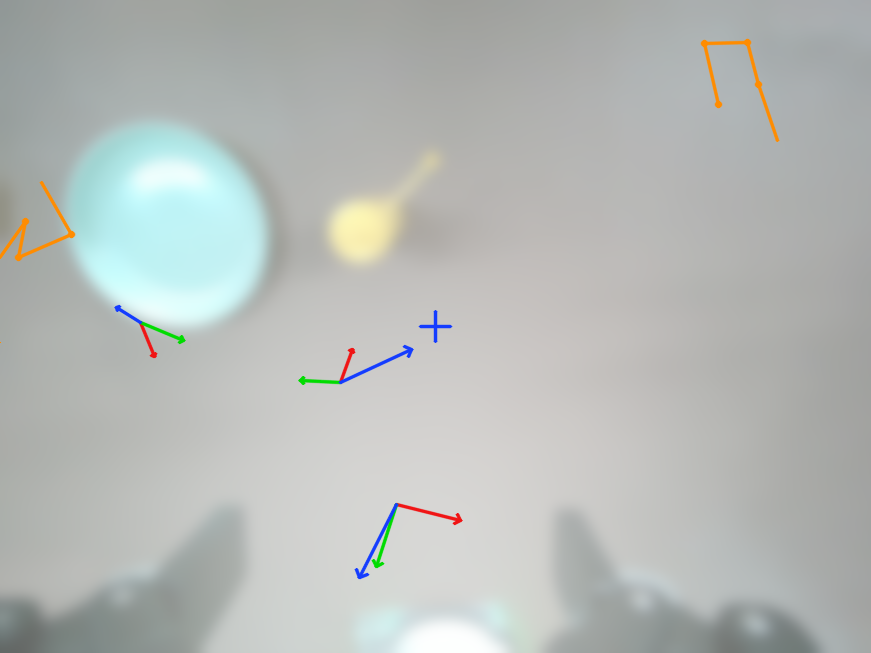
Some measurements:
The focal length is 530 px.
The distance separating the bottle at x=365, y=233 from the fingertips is 27 cm.
